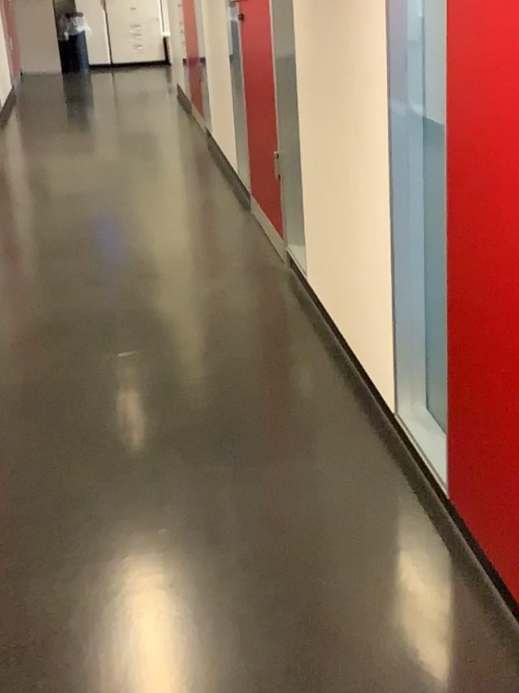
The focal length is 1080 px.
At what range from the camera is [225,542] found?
260cm

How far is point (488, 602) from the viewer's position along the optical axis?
2.29 metres

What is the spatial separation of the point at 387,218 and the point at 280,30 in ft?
5.54

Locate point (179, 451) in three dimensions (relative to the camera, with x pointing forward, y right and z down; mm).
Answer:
(3065, -225, 294)

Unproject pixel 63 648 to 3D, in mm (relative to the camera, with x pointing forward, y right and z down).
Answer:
(2259, -403, 620)

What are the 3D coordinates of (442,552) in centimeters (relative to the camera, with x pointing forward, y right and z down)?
(248, 42, 47)

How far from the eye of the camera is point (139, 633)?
90.1 inches

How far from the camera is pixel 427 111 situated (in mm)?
2525

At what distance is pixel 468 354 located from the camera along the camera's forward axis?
2.28m

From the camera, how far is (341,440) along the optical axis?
3.04 m

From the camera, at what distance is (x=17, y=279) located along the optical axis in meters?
4.67

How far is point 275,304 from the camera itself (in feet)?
13.8

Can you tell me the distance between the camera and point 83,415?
3328mm
